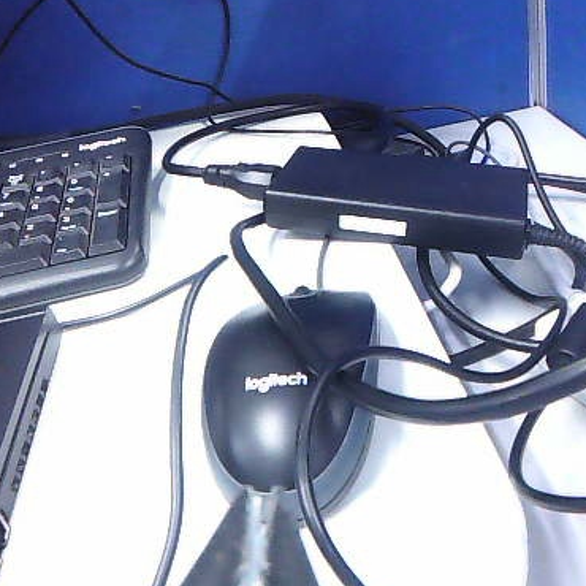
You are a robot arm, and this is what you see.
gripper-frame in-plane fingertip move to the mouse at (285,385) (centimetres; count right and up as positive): (-0.7, -8.4)
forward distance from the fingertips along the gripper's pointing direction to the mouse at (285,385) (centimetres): 10.6
